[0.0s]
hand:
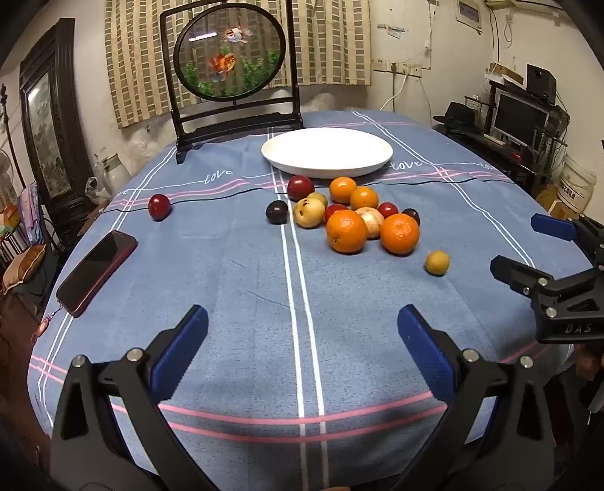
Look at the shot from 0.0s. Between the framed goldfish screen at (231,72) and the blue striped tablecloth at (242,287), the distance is 57 centimetres.
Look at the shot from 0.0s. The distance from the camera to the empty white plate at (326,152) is 46 centimetres.
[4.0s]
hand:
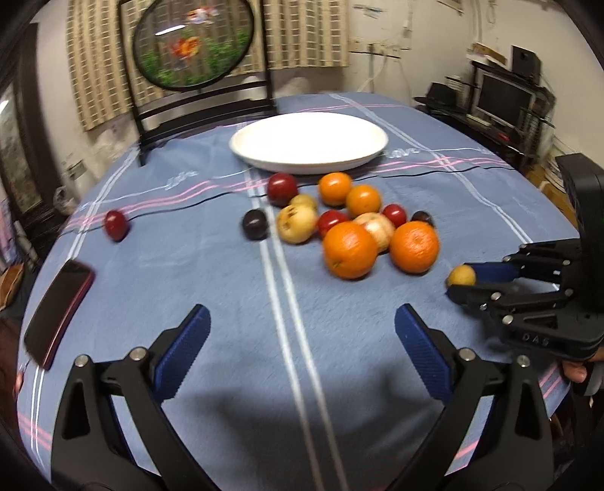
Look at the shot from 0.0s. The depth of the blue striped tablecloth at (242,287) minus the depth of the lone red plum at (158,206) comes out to -10 centimetres.
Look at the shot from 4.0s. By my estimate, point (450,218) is 23 centimetres from the camera.
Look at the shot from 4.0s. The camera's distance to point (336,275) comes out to 19 centimetres.
